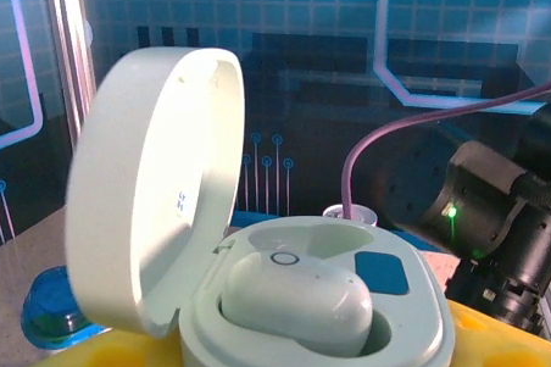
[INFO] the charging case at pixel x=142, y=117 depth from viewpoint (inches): 2.0
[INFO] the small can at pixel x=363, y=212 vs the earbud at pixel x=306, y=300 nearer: earbud
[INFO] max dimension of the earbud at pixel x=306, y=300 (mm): 22
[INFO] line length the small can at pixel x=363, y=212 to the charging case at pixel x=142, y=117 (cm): 63.1
